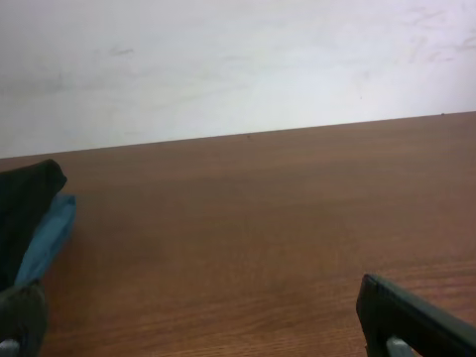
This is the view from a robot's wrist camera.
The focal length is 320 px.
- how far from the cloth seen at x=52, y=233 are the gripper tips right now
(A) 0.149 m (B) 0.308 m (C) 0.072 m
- (B) 0.308 m
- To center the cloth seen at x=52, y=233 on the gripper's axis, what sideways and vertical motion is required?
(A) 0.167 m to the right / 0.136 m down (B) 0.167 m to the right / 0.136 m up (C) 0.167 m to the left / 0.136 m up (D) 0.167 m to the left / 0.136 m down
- (D) 0.167 m to the left / 0.136 m down
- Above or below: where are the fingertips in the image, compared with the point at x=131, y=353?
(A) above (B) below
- (A) above
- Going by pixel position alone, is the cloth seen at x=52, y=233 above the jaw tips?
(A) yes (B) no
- (A) yes
